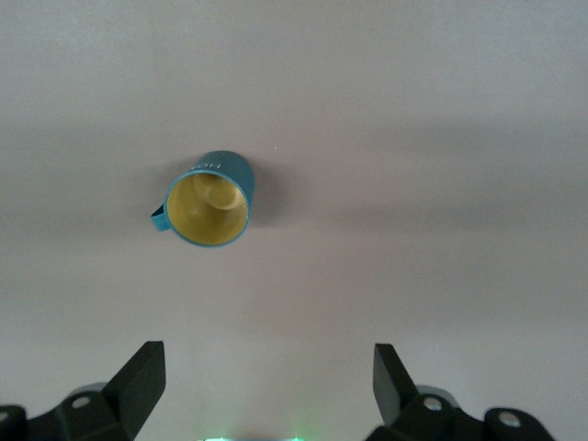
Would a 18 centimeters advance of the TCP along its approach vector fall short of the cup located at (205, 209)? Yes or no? Yes
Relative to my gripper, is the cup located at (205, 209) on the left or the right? left
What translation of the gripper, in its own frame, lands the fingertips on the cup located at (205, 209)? 9.8 centimeters left, 4.4 centimeters up, 27.8 centimeters forward
